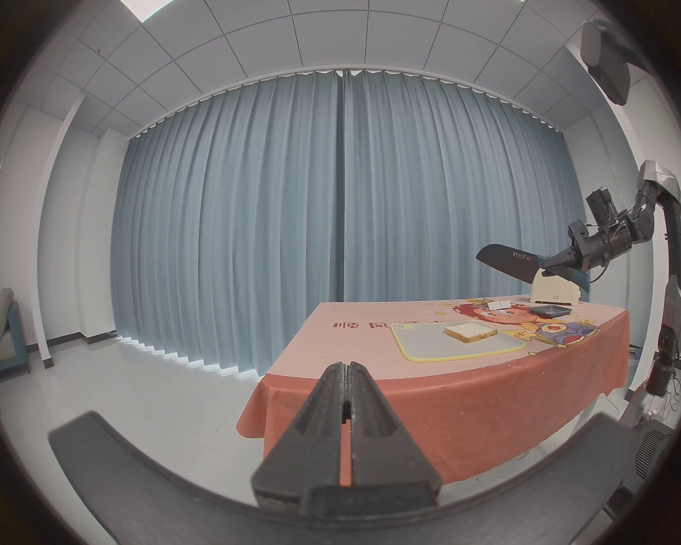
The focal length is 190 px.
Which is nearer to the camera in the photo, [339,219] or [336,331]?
[336,331]

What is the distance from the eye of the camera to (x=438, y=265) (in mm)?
1283

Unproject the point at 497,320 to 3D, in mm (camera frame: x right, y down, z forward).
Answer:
(454, 140, 421)

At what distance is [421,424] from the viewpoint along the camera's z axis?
18.4 cm

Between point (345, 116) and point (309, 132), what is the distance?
1.089 feet

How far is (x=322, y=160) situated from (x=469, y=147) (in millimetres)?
1311

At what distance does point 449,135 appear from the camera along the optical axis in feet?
4.061

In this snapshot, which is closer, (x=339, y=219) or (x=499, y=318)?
(x=499, y=318)

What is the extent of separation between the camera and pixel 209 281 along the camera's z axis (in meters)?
1.334

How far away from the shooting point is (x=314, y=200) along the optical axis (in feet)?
4.192

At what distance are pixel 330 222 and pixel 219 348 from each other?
1402 millimetres

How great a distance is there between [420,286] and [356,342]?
1095 mm

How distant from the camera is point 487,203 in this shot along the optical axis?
4.034 feet

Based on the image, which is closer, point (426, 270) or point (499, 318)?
point (499, 318)

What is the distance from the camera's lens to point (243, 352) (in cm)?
136.9

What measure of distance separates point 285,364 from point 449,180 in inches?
63.94

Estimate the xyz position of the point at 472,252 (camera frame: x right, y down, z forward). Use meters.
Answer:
(1.044, -0.150, 1.260)

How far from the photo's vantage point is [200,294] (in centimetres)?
134.2

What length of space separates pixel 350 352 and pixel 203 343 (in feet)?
5.495

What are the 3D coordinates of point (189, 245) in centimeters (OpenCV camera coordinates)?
(-130.2, -22.3, 131.9)

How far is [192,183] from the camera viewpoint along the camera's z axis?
1309mm
